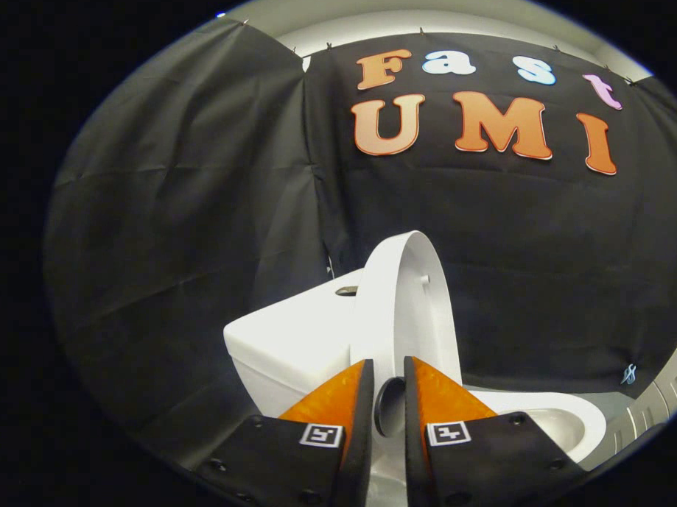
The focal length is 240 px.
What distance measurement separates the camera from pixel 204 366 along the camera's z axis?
71.5 centimetres

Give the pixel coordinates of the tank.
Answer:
(288, 344)

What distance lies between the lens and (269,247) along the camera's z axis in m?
0.956

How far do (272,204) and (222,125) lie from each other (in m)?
0.448

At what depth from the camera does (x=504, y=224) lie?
0.690 m

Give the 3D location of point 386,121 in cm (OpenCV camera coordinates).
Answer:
(16.2, -63.0, 84.8)

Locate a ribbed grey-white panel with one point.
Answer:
[672,388]

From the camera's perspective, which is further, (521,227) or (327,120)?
(327,120)

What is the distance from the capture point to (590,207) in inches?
19.65

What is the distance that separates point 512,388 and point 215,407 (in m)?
1.310

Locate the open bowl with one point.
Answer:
(560,424)

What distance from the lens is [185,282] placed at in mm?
709

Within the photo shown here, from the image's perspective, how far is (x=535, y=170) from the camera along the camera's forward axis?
0.600 m

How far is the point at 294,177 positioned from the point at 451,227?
0.686m

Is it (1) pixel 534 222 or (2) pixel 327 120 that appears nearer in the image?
(1) pixel 534 222

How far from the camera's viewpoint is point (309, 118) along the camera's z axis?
3.202 feet

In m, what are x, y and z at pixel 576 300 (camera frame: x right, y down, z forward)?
(0.885, 0.199, 0.563)

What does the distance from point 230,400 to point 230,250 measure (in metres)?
0.708

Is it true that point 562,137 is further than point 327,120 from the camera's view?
No

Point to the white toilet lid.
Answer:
(404, 307)

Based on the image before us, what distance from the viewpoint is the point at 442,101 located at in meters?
0.719

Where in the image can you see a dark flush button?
[348,291]
